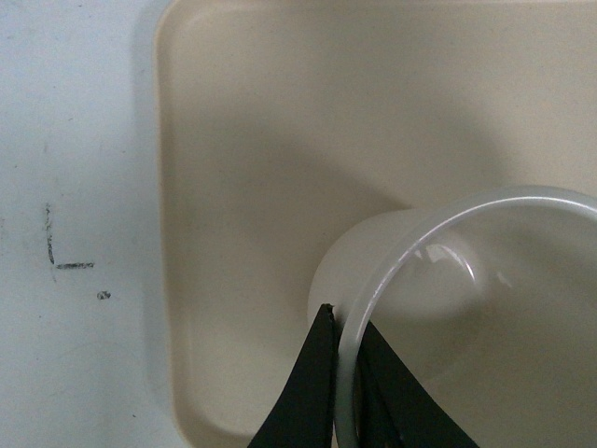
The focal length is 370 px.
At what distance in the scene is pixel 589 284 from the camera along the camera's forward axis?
0.12 metres

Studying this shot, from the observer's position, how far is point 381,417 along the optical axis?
68mm

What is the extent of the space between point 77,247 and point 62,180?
0.03 meters

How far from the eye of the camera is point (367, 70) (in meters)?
0.18

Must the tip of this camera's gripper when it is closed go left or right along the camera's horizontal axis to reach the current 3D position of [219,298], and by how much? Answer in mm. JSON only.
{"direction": "left", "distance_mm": 44}

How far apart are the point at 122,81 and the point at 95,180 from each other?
0.05 m

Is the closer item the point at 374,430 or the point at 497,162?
the point at 374,430

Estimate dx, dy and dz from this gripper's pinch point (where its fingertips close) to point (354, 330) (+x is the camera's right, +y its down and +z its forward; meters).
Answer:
(0.004, 0.001, -0.020)

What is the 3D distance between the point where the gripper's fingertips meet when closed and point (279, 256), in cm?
7.1

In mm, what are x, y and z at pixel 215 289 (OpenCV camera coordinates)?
(-37, 27, 168)

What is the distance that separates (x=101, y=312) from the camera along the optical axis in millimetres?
167

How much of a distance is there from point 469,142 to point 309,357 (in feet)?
0.48

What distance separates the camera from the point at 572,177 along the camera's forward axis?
0.586 ft

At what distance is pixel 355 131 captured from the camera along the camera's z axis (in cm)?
17.5

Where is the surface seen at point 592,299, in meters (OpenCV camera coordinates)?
(0.095, 0.022, 0.118)

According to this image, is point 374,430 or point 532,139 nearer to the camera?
point 374,430

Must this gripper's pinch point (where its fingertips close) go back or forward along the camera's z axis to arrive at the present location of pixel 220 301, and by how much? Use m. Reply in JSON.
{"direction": "forward", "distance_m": 0.066}

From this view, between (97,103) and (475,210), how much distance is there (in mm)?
169

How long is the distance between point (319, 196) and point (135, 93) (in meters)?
0.10

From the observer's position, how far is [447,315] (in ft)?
0.55

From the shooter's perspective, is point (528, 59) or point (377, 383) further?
point (528, 59)

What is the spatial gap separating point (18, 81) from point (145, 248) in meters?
0.10

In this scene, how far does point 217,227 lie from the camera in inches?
6.67

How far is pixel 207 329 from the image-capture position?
0.548 ft

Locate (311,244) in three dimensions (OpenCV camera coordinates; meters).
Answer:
(0.006, 0.007, 0.171)
